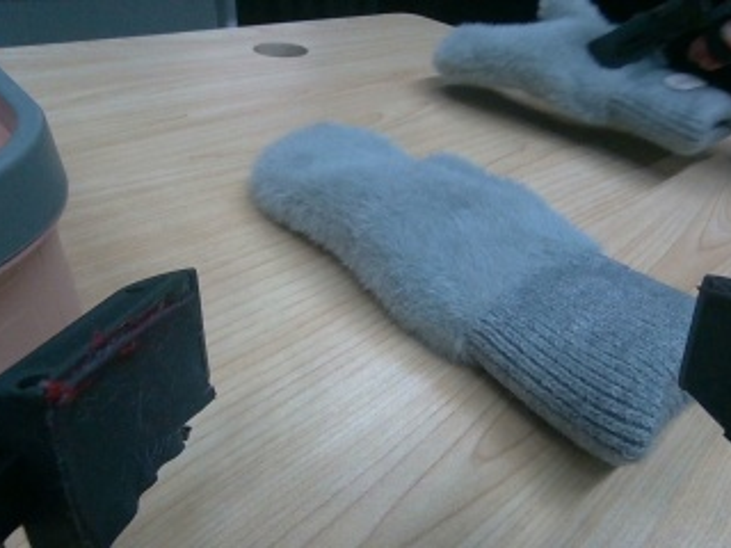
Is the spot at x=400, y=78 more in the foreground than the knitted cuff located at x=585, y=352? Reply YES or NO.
NO.
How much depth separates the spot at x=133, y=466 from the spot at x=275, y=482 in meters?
0.070 m.
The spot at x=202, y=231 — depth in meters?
0.232 m.
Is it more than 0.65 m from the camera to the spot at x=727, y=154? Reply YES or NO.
NO.
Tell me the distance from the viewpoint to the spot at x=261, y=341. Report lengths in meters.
0.182 m.
